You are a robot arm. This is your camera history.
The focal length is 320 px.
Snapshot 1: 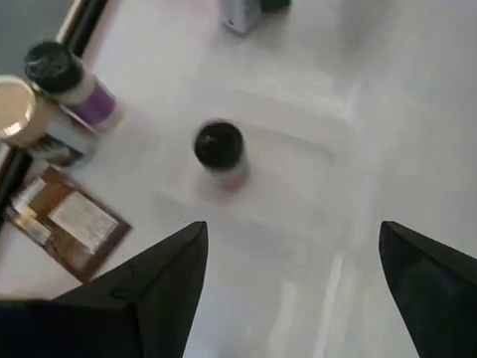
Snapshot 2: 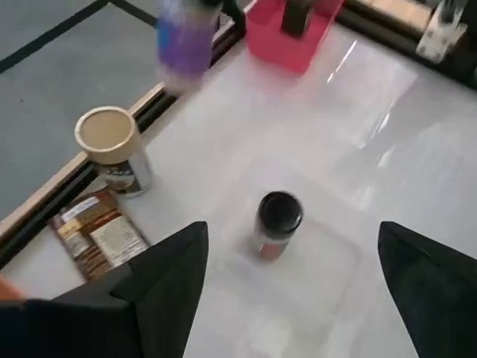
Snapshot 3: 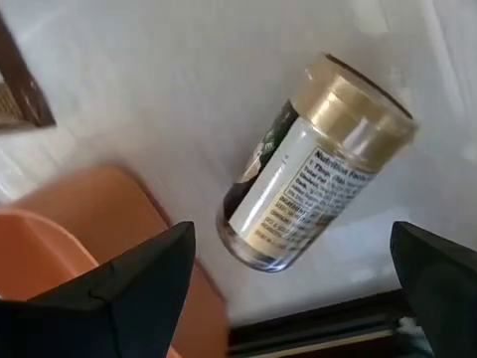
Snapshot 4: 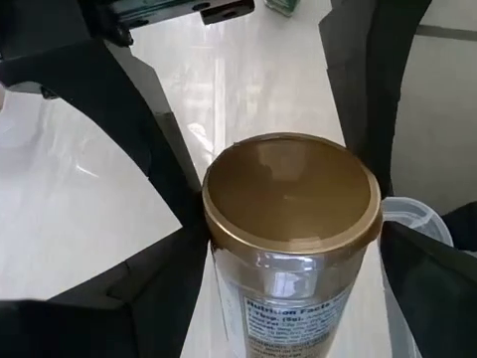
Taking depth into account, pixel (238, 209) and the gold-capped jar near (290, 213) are 1.7 cm apart.
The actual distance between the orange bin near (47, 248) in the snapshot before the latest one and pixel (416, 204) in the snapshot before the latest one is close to 29.3 cm.
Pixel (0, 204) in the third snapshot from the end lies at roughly 132.7 cm from the camera.
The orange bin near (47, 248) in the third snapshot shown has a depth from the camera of 28.4 cm.
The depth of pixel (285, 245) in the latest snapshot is 8.4 cm.
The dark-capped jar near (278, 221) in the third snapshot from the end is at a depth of 30.5 cm.
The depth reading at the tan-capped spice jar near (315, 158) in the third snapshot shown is 13.9 cm.
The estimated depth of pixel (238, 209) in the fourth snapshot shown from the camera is 10.3 cm.
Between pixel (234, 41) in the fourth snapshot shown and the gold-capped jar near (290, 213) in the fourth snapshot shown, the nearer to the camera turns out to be the gold-capped jar near (290, 213) in the fourth snapshot shown.
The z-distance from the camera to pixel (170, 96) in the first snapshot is 41.7 cm.
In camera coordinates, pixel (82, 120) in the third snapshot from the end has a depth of 34.3 cm.
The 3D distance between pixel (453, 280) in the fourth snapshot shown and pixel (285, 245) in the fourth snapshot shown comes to 4.0 cm.
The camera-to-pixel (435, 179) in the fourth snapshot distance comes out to 128.1 cm.
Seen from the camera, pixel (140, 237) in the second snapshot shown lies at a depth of 39.8 cm.
